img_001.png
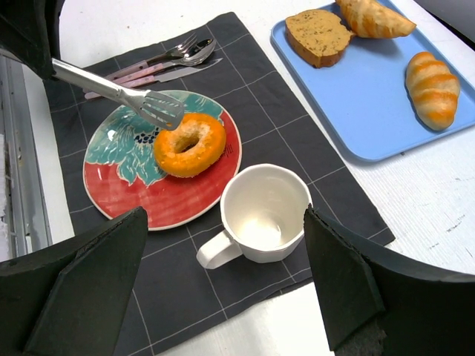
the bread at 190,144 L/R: Left.
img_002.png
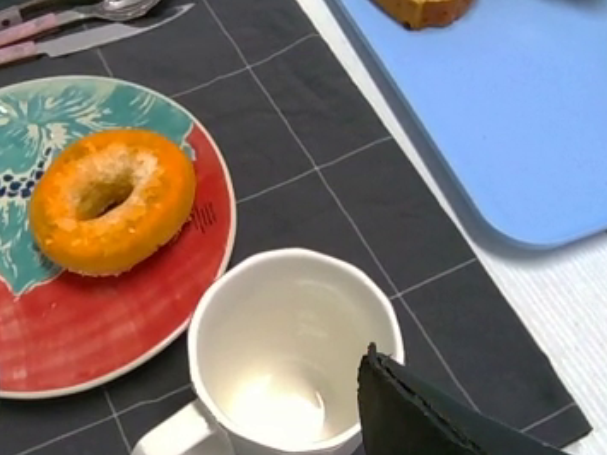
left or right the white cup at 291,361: Right.
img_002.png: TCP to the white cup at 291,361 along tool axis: 10.4 centimeters.
